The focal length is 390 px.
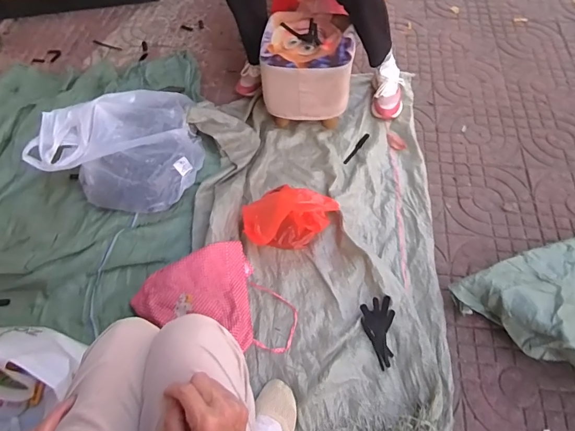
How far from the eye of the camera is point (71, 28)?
151.0 centimetres

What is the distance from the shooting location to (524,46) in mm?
1346

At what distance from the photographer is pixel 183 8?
153.9 cm

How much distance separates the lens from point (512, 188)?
3.515ft

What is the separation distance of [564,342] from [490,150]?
0.58 meters

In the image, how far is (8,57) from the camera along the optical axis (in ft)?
4.65

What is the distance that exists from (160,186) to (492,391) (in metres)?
0.92

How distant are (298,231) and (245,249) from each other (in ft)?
0.47

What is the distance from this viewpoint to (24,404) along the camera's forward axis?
81.3cm

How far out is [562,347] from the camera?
0.78m

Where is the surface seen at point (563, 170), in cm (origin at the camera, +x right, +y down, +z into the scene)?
(77.0, -12.5, 109.5)

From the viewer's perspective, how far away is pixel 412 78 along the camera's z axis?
1.30 metres

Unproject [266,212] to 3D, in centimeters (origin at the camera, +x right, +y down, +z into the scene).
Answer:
(-5.1, -0.8, 93.2)

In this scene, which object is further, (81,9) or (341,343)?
(81,9)

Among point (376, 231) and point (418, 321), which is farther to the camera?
point (376, 231)

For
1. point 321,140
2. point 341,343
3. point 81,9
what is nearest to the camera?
point 341,343

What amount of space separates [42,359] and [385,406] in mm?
665

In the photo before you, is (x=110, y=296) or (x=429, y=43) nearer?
(x=110, y=296)

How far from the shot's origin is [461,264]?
974 millimetres

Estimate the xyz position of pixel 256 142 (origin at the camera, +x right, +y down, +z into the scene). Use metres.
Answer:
(-0.092, -0.217, 1.159)

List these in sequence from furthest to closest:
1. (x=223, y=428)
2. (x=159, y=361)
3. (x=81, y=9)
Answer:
1. (x=81, y=9)
2. (x=159, y=361)
3. (x=223, y=428)

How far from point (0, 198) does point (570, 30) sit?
1910 millimetres

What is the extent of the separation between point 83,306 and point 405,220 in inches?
32.89
